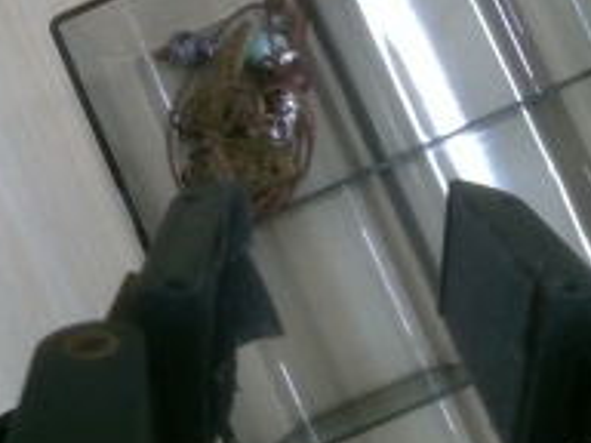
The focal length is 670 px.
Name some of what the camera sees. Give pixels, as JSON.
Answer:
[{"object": "necklace", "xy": [238, 109]}]

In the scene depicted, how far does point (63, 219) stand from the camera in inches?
7.76

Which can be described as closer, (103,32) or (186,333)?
(186,333)

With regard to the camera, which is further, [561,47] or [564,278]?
[561,47]

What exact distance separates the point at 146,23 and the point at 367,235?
9.1 centimetres

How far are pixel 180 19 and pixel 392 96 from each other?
0.067 m

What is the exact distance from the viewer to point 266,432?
0.198 m

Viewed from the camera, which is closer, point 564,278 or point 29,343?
point 564,278

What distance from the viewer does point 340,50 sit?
0.195 m

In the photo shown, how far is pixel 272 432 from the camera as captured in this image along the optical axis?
0.198 meters

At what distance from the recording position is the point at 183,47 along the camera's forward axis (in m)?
0.186

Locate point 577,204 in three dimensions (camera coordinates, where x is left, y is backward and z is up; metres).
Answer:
(-0.082, -0.196, 0.005)

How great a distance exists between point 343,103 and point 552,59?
0.205ft

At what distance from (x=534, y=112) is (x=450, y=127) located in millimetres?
25

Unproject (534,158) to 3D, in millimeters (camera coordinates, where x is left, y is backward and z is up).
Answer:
(-69, -196, 19)

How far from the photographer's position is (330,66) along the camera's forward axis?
19.5 cm

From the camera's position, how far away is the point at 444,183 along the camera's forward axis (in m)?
0.196

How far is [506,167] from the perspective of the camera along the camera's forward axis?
196mm
